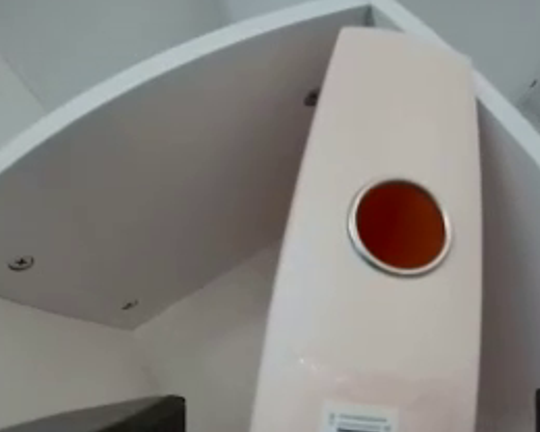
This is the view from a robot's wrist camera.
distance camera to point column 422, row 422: 59 mm.
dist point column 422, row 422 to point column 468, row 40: 281 mm.
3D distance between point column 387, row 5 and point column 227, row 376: 350 mm.
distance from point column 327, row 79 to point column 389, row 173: 45 mm.
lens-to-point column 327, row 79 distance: 110 mm.
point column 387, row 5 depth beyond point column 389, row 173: 61 mm.
